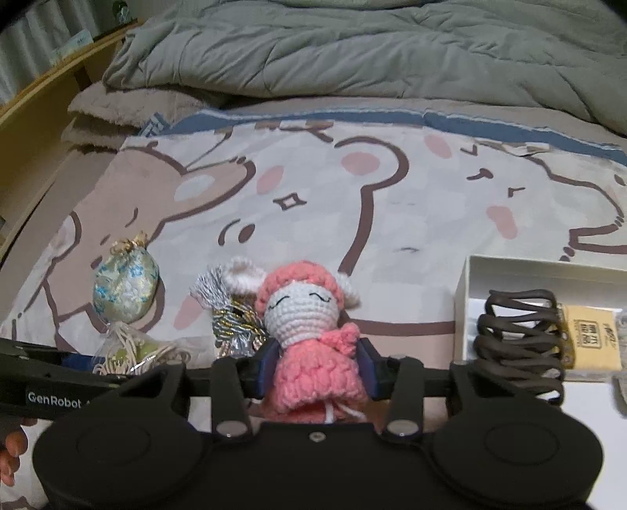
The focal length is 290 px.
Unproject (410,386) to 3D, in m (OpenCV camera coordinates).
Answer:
(0.025, 0.032, 0.075)

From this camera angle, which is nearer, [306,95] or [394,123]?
[394,123]

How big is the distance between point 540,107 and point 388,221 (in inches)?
19.37

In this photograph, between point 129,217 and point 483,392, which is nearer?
point 483,392

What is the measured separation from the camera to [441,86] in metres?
0.43

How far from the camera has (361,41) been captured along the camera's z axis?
1.442ft

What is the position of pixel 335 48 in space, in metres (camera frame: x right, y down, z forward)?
(0.030, -0.436, 0.446)

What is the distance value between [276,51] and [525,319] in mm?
604

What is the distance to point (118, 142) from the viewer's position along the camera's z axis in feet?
1.73

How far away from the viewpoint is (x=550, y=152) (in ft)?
0.93

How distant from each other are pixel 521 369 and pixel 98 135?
90.5 cm

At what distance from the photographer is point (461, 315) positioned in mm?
170

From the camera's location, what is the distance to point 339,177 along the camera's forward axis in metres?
0.31

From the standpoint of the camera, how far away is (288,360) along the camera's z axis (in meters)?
0.16

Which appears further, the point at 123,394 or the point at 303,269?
the point at 303,269

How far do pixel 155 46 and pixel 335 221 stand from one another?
604mm

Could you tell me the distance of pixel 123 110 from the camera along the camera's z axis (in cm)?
47.4

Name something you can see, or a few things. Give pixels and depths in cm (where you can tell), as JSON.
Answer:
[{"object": "yellow packet", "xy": [591, 337]}, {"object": "grey duvet", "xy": [352, 51], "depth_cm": 44.0}, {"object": "white open box", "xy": [548, 314], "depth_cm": 14.5}, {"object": "cartoon-print sheet", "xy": [392, 219], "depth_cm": 26.6}]
